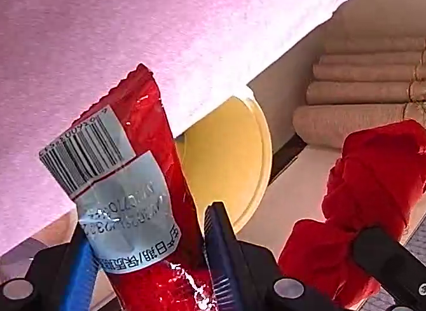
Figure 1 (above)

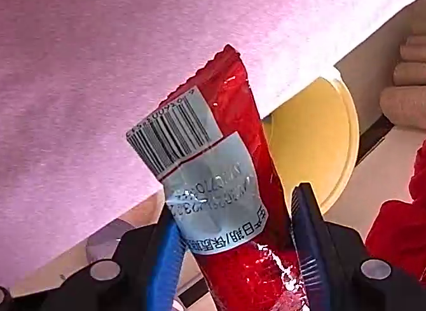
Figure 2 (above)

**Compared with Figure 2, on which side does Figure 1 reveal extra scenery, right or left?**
Right.

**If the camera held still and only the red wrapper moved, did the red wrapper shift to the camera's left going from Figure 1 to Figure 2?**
No.

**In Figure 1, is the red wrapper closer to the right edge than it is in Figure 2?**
No.

